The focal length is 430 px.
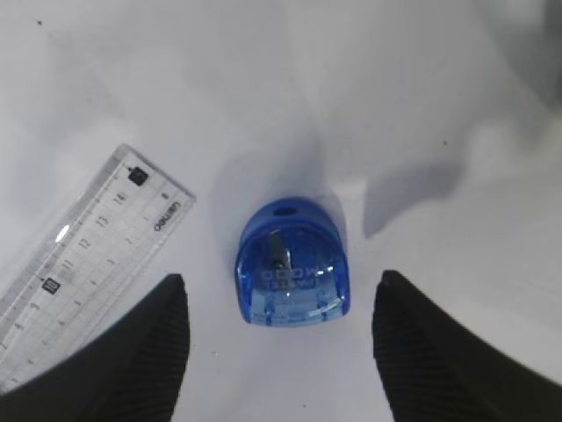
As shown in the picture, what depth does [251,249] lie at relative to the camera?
5.20 inches

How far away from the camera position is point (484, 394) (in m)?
0.07

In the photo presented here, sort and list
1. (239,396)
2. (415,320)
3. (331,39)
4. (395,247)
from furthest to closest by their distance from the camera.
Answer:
(239,396), (395,247), (331,39), (415,320)

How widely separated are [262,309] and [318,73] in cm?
7.6

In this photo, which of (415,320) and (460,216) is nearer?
(415,320)

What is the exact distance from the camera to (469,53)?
12.9 centimetres

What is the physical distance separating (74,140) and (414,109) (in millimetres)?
108

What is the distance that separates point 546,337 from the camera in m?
0.16

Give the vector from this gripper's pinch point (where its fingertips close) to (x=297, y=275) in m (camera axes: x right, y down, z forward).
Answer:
(0.006, 0.000, 0.014)

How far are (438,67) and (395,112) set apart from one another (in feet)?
0.06

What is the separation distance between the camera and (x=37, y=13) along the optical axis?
12.7 cm

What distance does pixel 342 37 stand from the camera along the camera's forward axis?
128 mm

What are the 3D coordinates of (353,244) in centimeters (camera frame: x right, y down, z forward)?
(2.5, 1.8, 15.0)

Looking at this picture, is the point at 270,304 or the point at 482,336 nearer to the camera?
the point at 270,304

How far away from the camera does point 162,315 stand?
0.10m

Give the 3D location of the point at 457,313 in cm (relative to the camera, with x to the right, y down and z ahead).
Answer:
(6.4, 4.4, 15.9)

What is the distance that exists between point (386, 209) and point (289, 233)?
38 millimetres

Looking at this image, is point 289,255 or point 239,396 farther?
point 239,396

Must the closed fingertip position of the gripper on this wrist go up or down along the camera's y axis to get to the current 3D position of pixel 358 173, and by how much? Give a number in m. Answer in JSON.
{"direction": "up", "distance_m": 0.032}

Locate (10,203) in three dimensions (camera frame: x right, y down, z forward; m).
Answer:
(-0.092, 0.003, 0.146)

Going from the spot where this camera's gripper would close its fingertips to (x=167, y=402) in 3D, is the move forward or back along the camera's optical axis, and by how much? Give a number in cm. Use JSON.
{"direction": "back", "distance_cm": 2.1}

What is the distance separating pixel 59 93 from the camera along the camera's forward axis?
0.440 ft

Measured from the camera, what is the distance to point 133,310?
0.314 ft

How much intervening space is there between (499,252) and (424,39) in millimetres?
77

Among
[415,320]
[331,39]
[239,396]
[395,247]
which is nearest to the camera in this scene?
[415,320]

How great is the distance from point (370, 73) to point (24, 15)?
0.340 ft

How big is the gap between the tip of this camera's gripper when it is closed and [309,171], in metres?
0.04
